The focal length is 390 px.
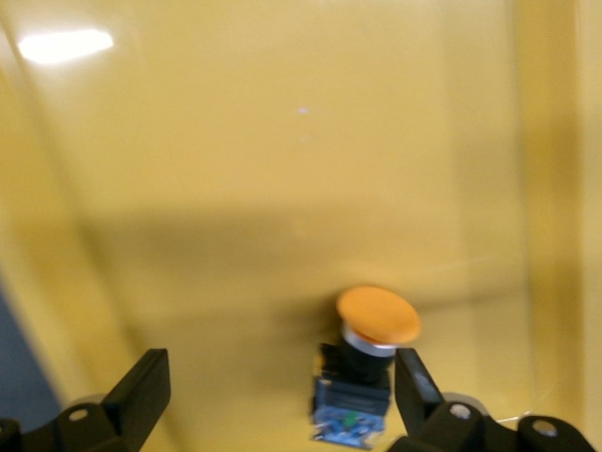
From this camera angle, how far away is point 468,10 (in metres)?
0.163

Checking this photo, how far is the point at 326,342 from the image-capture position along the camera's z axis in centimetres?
21.4

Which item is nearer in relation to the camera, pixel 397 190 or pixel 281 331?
pixel 397 190

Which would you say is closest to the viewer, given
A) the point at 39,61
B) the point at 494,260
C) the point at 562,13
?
the point at 562,13

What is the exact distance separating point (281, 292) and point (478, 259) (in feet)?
0.339

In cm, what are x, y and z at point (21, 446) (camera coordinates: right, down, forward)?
(-7.2, 5.7, 9.9)

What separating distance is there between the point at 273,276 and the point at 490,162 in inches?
4.73

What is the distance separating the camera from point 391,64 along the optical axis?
16.9 centimetres

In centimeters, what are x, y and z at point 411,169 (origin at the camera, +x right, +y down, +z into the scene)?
(5.2, -2.7, 18.3)

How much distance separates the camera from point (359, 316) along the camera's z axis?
0.184 meters

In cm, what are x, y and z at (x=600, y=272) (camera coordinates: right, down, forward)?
(13.2, 2.1, 16.9)

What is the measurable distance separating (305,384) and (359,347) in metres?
0.060

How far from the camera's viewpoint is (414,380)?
0.122m

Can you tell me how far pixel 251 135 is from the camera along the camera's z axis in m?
0.180

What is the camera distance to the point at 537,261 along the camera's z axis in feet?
0.634

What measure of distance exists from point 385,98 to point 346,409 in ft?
0.494

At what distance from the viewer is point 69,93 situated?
0.175m

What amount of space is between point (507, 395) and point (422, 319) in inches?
2.89

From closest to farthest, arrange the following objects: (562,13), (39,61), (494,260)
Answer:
(562,13)
(39,61)
(494,260)

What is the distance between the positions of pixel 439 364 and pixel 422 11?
0.180 metres

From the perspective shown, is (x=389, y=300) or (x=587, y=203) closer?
(x=587, y=203)

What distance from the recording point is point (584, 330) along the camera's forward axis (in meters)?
0.178

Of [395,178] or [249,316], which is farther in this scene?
[249,316]
